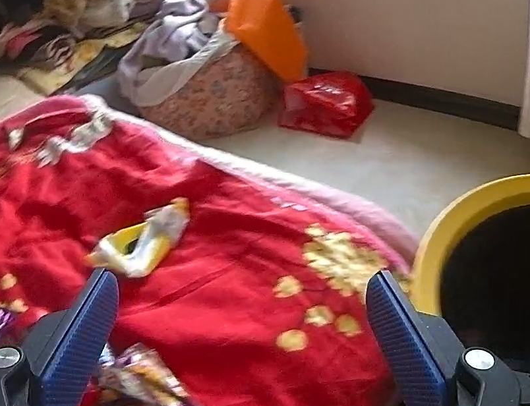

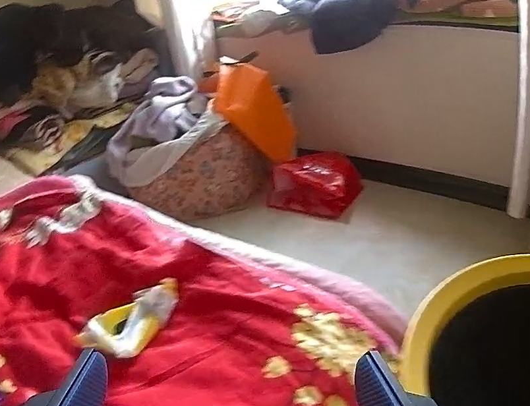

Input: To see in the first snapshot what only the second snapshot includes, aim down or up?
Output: Up.
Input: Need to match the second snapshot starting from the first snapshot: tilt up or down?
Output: Up.
